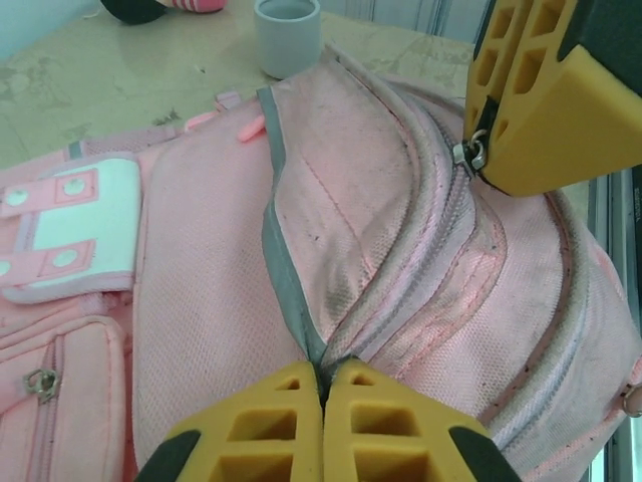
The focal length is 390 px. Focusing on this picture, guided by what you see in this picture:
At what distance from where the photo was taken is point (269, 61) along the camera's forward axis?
1.511 feet

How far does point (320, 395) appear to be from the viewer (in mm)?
77

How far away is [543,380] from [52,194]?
277mm

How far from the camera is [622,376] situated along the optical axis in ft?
0.425

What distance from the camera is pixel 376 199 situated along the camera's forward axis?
12.1cm

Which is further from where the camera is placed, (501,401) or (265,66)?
(265,66)

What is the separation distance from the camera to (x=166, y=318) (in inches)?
6.69

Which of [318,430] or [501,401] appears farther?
[501,401]

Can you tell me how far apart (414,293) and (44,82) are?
550 millimetres

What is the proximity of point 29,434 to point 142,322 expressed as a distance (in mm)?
59

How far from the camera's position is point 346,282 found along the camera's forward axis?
0.105 meters

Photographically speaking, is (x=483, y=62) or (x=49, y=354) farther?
(x=49, y=354)

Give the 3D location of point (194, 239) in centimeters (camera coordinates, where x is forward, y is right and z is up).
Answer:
(19.4, -6.1, -0.1)

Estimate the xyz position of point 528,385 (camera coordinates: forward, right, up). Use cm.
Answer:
(10.5, 5.7, -4.0)

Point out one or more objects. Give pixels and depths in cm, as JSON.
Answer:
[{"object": "cup", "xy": [288, 35], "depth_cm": 42.7}]

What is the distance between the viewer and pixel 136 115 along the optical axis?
0.433 metres

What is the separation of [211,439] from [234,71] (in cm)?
49.6

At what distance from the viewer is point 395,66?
0.500 metres
